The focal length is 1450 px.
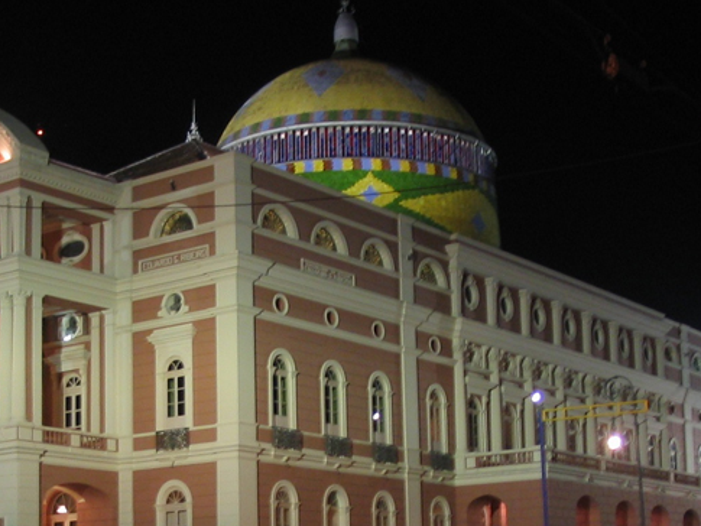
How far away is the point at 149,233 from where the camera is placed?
41.5 meters

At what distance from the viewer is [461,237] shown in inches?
1969

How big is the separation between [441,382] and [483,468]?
10.3 ft

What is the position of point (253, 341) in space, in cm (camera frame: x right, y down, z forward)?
(-264, 215, 3950)

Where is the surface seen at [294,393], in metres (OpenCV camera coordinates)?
(-1.59, 3.70, 40.94)

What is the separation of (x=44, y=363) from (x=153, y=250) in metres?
5.30

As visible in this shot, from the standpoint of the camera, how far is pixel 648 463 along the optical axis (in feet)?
196

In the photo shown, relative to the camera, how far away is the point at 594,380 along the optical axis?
189ft

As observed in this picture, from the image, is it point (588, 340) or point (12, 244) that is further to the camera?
point (588, 340)

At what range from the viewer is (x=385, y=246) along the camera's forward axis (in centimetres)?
4601

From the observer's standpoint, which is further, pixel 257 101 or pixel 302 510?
pixel 257 101

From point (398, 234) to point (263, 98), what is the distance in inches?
446

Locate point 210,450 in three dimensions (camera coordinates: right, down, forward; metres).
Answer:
(-3.75, 5.01, 38.65)

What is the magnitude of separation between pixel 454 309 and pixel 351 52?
45.3 ft

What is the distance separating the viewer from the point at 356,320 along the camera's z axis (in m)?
44.2

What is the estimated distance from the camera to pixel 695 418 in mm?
65318

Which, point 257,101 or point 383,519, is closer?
point 383,519

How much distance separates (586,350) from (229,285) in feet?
72.4

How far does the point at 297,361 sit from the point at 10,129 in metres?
10.3

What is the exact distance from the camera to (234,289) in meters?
38.9

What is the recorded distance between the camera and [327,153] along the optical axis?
53486 mm
